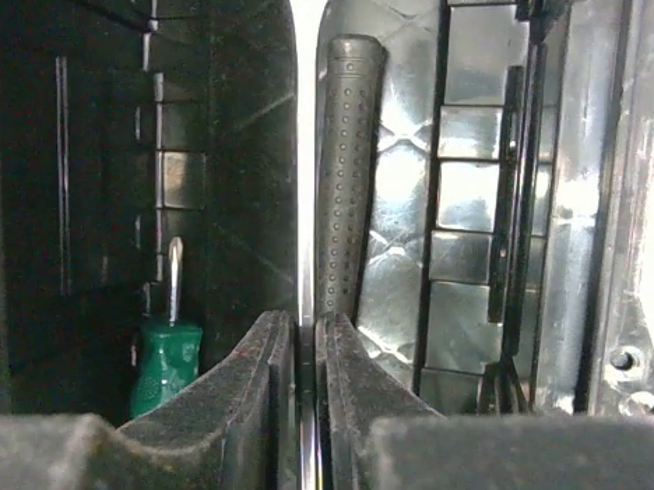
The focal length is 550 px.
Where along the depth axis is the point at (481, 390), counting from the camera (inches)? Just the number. 9.0
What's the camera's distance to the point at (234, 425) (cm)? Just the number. 7.4
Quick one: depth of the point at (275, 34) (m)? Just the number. 0.237
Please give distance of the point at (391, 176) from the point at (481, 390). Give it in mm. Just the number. 97
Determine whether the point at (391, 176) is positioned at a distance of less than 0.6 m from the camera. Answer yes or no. yes
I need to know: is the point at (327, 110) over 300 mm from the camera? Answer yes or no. no
